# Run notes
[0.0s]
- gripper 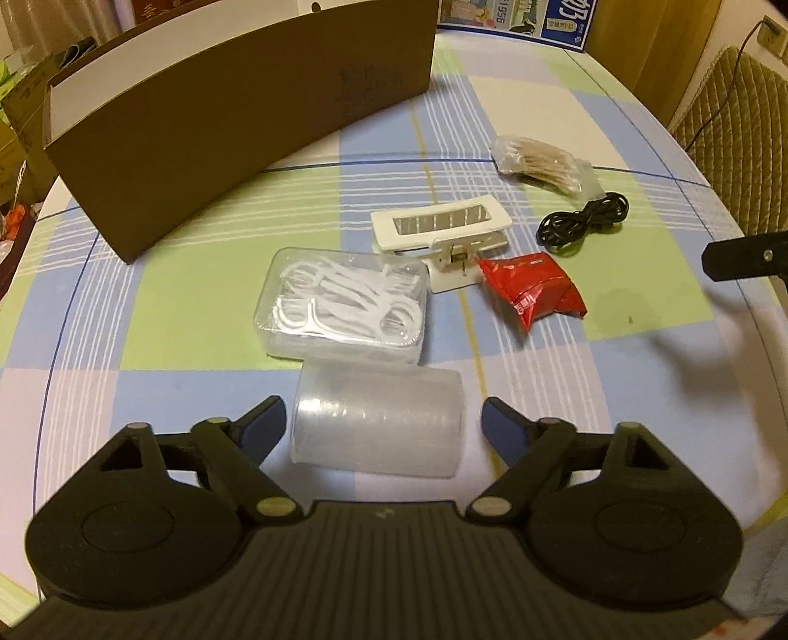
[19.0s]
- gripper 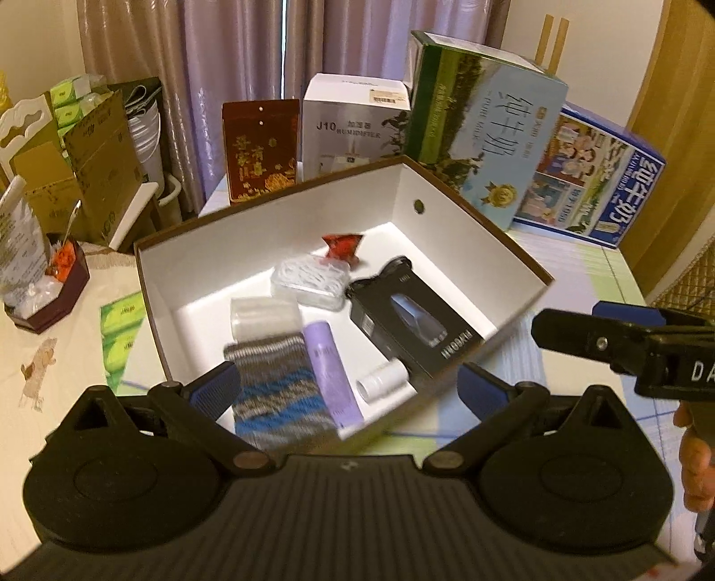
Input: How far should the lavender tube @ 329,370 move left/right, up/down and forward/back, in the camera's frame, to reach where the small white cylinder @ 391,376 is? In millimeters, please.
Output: Right by 60 mm, down by 5 mm, back by 3 mm.
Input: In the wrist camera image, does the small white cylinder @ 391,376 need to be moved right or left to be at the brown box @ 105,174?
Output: Left.
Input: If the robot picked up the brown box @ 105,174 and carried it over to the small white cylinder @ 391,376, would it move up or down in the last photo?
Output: Down.
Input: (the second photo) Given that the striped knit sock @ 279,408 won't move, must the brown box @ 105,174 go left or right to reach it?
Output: Right.
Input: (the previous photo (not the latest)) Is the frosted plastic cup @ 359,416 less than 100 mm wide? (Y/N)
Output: Y.
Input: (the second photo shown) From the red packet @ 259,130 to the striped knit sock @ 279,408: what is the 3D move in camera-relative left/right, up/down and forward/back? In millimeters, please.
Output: Right by 58 mm, down by 319 mm, back by 121 mm.
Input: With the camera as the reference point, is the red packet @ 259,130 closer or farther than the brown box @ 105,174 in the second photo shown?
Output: Closer.
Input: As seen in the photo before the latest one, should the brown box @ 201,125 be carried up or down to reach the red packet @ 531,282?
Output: Down.
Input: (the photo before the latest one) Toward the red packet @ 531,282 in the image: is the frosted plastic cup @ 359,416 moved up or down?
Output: Up.
